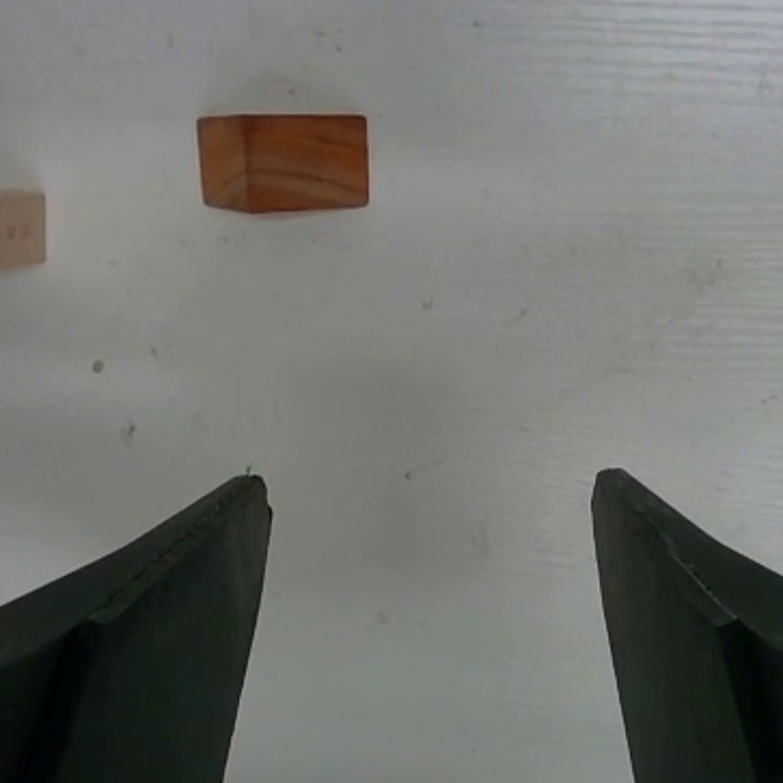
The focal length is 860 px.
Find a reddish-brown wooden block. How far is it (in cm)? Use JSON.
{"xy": [266, 162], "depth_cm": 26.1}
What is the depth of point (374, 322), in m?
0.30
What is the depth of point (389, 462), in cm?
31.0
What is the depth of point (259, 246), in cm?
29.6
